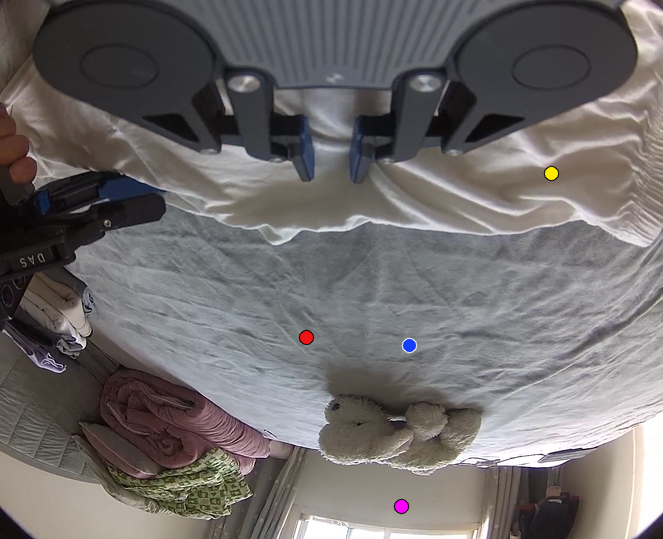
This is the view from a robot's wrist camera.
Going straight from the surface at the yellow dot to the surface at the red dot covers 27.8 cm.
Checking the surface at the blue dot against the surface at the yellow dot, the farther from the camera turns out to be the surface at the blue dot.
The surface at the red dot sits 32.4 cm from the camera.
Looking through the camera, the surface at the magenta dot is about 161.5 cm away.
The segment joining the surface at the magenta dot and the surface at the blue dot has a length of 225.0 cm.
